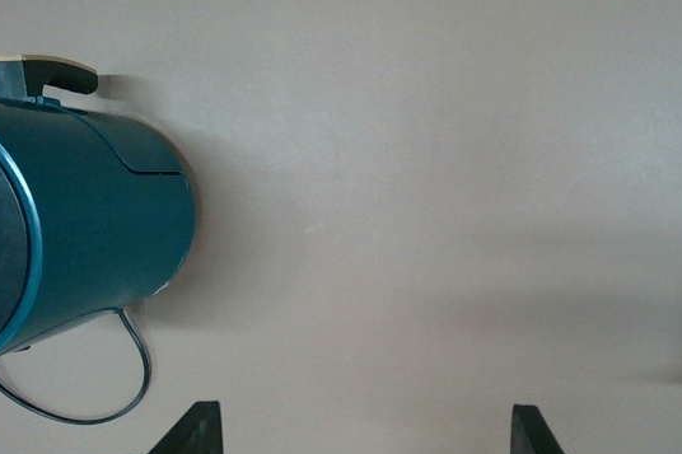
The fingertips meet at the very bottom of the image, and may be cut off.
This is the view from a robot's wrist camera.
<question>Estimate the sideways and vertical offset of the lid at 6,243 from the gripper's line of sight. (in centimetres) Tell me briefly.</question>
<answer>Just 26.8 cm left and 5.0 cm up.</answer>
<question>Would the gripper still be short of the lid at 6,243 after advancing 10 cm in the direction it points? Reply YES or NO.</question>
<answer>YES</answer>
